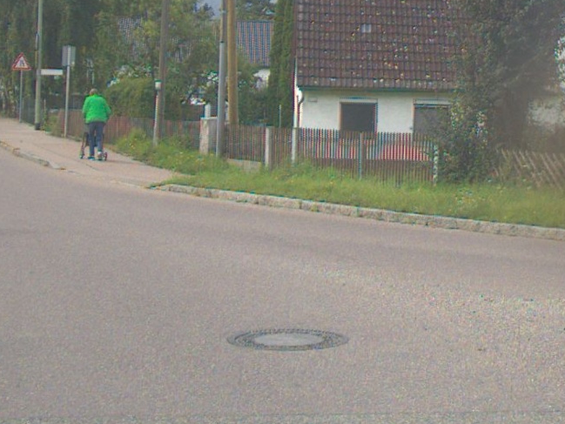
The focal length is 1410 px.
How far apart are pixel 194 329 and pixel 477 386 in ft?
8.49

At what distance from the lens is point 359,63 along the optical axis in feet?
129

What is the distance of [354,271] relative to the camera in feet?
41.5

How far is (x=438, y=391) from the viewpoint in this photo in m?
7.53

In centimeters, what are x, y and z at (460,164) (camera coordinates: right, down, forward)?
(333, -84, 2623)

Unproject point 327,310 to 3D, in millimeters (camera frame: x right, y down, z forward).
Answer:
(329, 679, 10285)

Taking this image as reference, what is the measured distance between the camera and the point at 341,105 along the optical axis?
129ft

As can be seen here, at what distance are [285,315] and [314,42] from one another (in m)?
30.1

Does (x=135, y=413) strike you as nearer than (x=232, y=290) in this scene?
Yes

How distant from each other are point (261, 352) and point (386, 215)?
930 centimetres

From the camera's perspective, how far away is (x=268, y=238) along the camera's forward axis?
15.7 meters

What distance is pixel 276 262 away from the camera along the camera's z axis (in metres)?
13.3

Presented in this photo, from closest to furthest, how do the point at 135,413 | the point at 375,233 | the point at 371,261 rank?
the point at 135,413 < the point at 371,261 < the point at 375,233

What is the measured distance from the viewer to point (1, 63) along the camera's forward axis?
7010cm

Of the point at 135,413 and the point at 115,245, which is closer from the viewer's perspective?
the point at 135,413

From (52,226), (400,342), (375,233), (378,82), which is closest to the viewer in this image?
(400,342)

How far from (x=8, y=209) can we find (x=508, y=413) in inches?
524

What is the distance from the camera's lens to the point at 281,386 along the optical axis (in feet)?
25.3

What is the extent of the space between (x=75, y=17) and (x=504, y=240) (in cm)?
5733

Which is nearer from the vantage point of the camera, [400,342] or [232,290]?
[400,342]

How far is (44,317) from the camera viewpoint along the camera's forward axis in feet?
33.6

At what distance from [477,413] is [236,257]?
6.81 meters

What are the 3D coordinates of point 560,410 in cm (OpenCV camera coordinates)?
(139, 94, 702)
